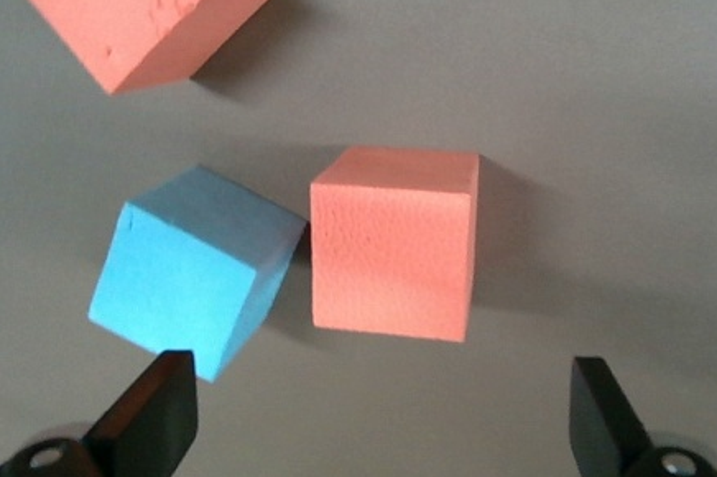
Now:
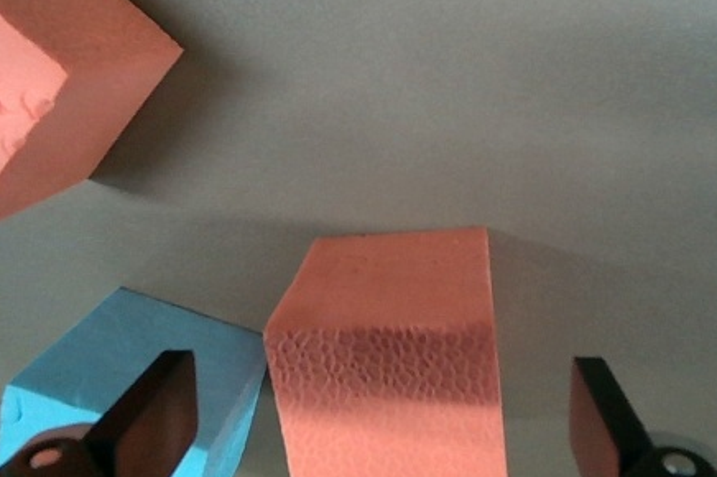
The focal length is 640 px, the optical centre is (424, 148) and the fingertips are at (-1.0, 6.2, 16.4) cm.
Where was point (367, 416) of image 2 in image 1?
[372, 256]
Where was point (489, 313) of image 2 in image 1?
[470, 201]
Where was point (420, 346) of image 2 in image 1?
[417, 210]
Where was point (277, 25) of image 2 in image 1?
out of view
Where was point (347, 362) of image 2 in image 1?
[365, 214]
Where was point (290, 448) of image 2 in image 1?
[315, 272]
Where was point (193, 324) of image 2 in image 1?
[249, 197]
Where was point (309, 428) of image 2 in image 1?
[331, 259]
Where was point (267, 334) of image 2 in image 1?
[312, 189]
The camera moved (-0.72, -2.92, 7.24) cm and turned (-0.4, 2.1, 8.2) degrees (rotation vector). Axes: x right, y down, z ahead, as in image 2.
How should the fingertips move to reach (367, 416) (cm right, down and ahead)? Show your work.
Match in image 1: (372, 256)
Lens distortion: small
Corrected for the turn = (372, 256) rotated by (0.4, -2.1, -8.2) degrees = (364, 260)
Shift in y = 260 - 416 = -156 px
Pixels from centre = 260 - 148 = 112 px
Depth = (focal length * move down - pixels from centre * move ahead) / shift = (640 * (-2.92) - 112 * 7.24) / (-156) = (-1868.8 - 810.88) / (-156) = -2679.68 / (-156) = 17.2 cm
Right of the camera = (x - centre x) * depth / focal length = (367 - 424) * 17.2 / 640 = -1.5 cm
Down from the camera = (y - centre y) * depth / focal length = (416 - 148) * 17.2 / 640 = 7.2 cm
Offset = (right, down, depth) - fingertips = (-1.5, 7.2, 17.2) - (-1.0, 6.2, 16.4) = (-0.5, 1.0, 0.8) cm
Would closing now pinch that exact spot? maybe
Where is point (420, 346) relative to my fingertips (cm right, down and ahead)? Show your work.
Match in image 1: (417, 210)
Lens distortion: small
Corrected for the turn = (417, 210) rotated by (0.4, -2.1, -8.2) degrees = (402, 208)
Shift in y = 208 - 346 = -138 px
Pixels from centre = 208 - 148 = 60 px
Depth = (focal length * move down - pixels from centre * move ahead) / shift = (640 * (-2.92) - 60 * 7.24) / (-138) = (-1868.8 - 434.4) / (-138) = -2303.2 / (-138) = 16.7 cm
Right of the camera = (x - centre x) * depth / focal length = (420 - 424) * 16.7 / 640 = -0.1 cm
Down from the camera = (y - centre y) * depth / focal length = (346 - 148) * 16.7 / 640 = 5.2 cm
Offset = (right, down, depth) - fingertips = (-0.1, 5.2, 16.7) - (-1.0, 6.2, 16.4) = (0.9, -1.0, 0.3) cm
Would closing now pinch that exact spot? yes
